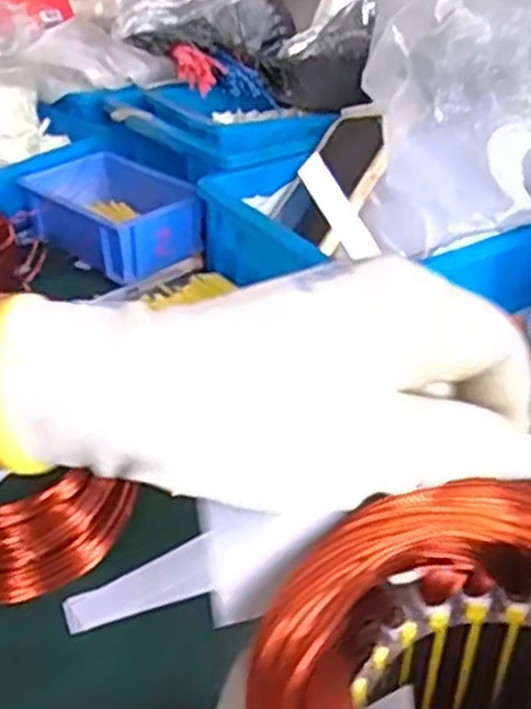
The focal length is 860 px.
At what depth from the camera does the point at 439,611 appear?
10.06 inches

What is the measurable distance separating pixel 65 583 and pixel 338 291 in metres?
0.285

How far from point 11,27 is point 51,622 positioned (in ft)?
1.907

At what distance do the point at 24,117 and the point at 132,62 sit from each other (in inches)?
4.74

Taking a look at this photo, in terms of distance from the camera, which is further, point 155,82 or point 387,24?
point 155,82

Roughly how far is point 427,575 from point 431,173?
38.5cm

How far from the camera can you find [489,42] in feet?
1.862

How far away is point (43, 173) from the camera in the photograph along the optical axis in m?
0.755

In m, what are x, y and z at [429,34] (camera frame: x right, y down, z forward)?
(0.115, -0.225, 0.593)

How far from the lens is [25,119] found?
0.782 metres

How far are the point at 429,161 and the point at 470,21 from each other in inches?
3.85

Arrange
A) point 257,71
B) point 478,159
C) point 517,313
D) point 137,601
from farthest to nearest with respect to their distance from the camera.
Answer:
1. point 257,71
2. point 517,313
3. point 478,159
4. point 137,601

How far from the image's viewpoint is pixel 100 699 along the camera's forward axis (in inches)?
15.74

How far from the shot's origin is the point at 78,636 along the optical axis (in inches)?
16.89

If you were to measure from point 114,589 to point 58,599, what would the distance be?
0.091 feet

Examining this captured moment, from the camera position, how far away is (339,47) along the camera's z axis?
30.35 inches

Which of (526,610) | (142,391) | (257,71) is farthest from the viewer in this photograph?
(257,71)

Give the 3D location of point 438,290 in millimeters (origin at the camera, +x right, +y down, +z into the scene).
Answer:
(47, -18, 234)

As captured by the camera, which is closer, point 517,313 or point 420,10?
point 420,10

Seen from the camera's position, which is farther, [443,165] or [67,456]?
[443,165]

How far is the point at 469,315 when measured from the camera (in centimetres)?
23.6

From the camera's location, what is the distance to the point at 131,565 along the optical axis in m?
0.464

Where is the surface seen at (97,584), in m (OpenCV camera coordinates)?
(-0.086, 0.117, 0.454)
